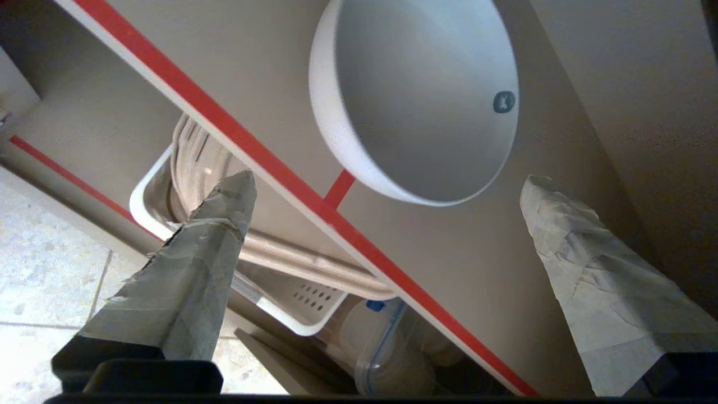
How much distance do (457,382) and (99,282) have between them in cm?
57.9

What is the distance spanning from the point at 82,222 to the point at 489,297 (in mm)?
478

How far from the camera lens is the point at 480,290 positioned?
0.909 feet

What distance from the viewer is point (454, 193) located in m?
0.17

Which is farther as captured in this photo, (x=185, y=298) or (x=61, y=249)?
(x=61, y=249)

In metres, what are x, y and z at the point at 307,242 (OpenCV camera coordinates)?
(-0.042, 0.028, 0.300)

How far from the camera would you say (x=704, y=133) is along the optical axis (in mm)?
324

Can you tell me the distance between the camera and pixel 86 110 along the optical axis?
1.593ft

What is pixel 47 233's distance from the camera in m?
0.52

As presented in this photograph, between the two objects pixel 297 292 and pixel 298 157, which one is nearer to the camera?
pixel 298 157

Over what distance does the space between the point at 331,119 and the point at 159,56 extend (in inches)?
3.26

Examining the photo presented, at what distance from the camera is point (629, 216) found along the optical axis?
424 mm

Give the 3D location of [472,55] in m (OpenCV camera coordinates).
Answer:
(0.063, -0.085, 0.200)

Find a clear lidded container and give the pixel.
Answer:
[381,348]

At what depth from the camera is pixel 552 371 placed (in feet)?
1.11

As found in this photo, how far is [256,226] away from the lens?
0.28m

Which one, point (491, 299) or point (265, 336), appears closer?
point (491, 299)

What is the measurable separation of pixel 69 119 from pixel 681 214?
2.492ft
